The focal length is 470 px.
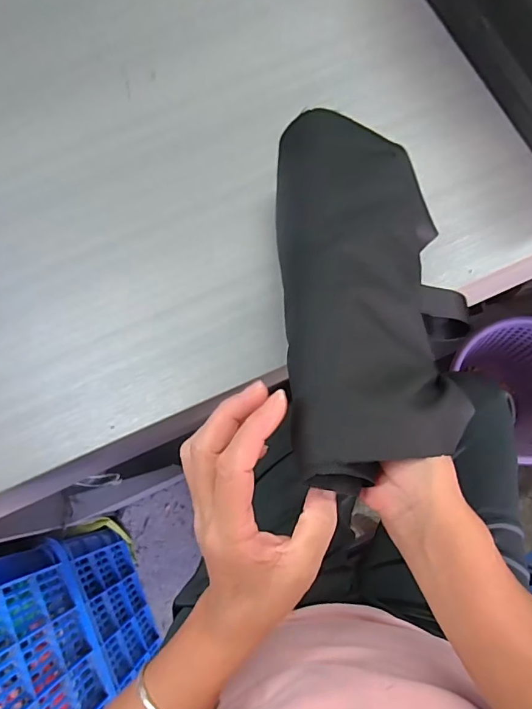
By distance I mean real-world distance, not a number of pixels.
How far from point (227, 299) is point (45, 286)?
0.565 feet

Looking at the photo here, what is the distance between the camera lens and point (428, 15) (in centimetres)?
50.6

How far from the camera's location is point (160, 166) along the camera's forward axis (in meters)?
0.496

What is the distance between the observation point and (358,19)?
516mm

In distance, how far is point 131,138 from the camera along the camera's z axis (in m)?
0.505

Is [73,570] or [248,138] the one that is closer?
[248,138]

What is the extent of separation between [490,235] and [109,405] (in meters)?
0.391

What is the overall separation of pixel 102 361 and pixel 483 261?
369mm

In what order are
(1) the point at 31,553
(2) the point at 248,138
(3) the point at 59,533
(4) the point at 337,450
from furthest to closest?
(3) the point at 59,533 > (1) the point at 31,553 > (2) the point at 248,138 > (4) the point at 337,450

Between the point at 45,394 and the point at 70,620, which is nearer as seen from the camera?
the point at 45,394

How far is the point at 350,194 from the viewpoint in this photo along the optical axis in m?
0.339

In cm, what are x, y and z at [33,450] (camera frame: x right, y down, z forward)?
(-20.7, 8.8, 43.0)

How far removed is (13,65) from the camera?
1.726 feet

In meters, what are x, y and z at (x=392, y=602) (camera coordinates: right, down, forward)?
(0.129, 0.254, 0.448)

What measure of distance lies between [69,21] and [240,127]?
20.9cm

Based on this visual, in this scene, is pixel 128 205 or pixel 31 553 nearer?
pixel 128 205

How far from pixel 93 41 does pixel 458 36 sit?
0.361 metres

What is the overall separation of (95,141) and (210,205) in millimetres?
131

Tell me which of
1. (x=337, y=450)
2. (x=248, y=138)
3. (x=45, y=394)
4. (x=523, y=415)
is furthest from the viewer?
(x=523, y=415)

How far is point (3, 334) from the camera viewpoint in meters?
0.465

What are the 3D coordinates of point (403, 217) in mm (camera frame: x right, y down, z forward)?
(103, -99, 362)

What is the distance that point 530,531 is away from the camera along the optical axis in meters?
1.040

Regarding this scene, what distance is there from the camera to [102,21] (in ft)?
1.763
